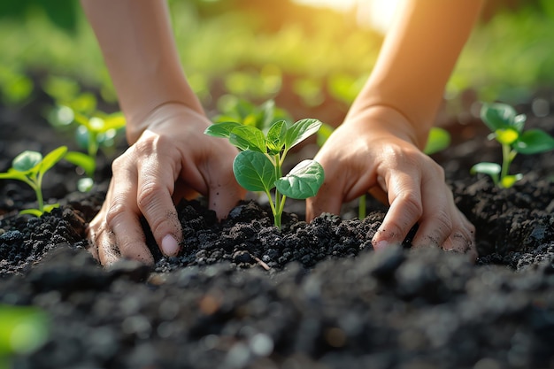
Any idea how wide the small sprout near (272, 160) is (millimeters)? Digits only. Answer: 80
